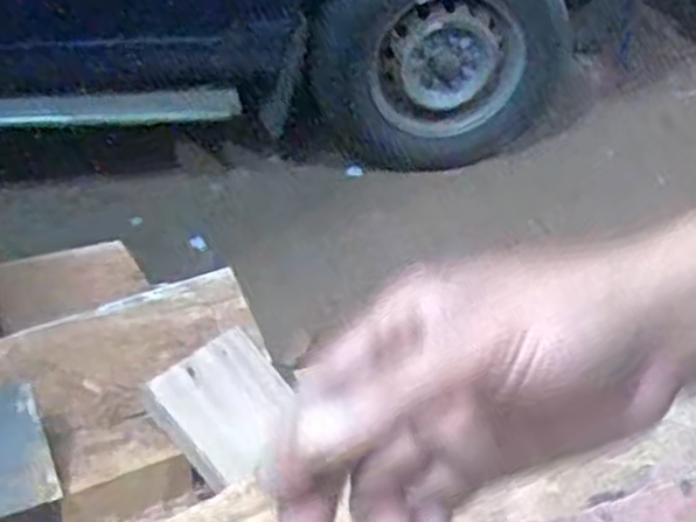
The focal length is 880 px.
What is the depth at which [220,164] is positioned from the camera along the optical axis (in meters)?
2.213

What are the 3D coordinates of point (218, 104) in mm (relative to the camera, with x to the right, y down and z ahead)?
(-288, -361, 2105)

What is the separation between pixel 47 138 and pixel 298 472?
1.995m

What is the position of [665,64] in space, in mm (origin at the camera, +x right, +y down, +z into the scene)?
(967, -602, 2596)

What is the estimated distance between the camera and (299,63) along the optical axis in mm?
2025

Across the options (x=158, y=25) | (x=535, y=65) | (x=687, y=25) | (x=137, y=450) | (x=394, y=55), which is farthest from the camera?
(x=687, y=25)

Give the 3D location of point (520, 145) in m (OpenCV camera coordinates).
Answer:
(0.489, -0.328, 2.455)

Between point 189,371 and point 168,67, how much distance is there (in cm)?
123.0

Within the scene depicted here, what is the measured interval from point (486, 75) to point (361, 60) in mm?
357

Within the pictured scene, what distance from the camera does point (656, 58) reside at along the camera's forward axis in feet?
8.432

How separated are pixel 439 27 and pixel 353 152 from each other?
386mm

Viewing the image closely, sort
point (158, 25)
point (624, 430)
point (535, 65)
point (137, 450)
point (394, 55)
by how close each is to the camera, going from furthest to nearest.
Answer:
point (535, 65), point (394, 55), point (158, 25), point (137, 450), point (624, 430)

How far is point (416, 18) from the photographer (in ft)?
6.596

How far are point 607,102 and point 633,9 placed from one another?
0.275 m

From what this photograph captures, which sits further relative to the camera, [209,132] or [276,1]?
[209,132]

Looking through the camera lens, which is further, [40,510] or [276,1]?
[276,1]

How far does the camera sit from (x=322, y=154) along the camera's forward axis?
7.351 ft

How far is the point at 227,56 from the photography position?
195.0 cm

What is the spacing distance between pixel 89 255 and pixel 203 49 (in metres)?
0.997

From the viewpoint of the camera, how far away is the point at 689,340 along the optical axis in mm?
284

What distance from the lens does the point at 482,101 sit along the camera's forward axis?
2.261 m

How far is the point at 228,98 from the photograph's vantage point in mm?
2100

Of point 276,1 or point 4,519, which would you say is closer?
point 4,519
